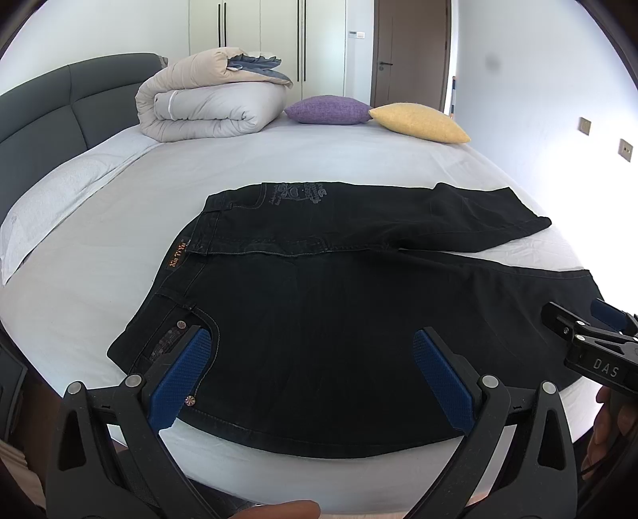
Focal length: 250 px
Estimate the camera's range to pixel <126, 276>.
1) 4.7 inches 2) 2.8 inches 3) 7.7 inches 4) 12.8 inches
4) 12.8 inches
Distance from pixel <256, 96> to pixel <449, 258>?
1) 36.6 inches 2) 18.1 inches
1) 36.6 inches
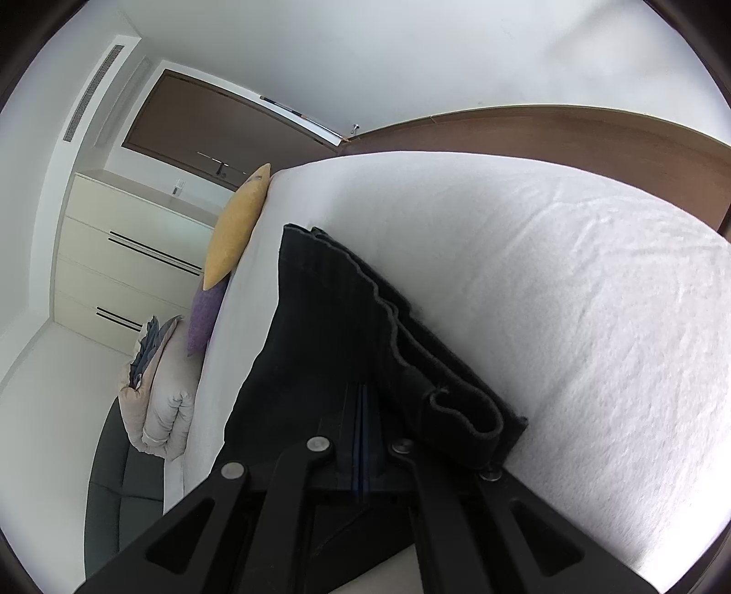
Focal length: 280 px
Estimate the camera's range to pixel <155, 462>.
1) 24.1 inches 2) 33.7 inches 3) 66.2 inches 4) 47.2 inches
4) 47.2 inches
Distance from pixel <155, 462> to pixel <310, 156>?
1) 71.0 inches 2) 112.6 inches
2) 112.6 inches
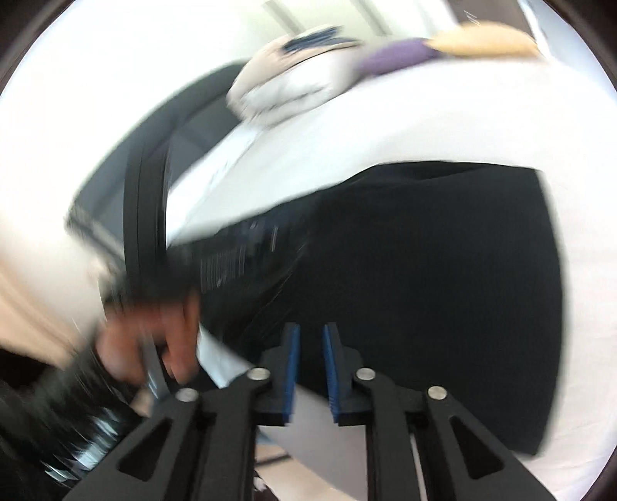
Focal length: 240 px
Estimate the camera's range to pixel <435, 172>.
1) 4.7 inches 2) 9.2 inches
2) 9.2 inches
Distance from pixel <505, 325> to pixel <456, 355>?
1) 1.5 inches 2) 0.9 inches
1) 1.5 inches
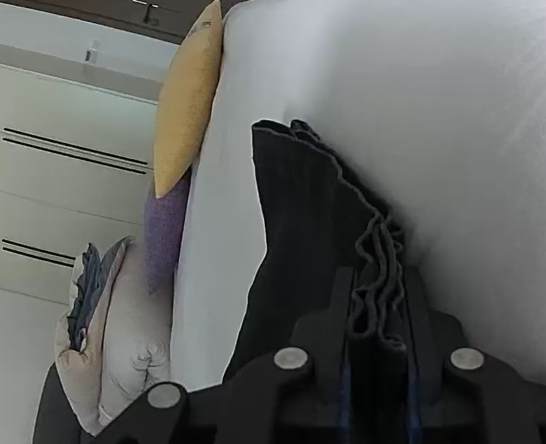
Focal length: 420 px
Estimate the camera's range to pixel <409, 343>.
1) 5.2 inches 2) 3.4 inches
2) 3.4 inches
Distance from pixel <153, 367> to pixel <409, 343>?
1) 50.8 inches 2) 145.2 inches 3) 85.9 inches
1) 50.8 inches
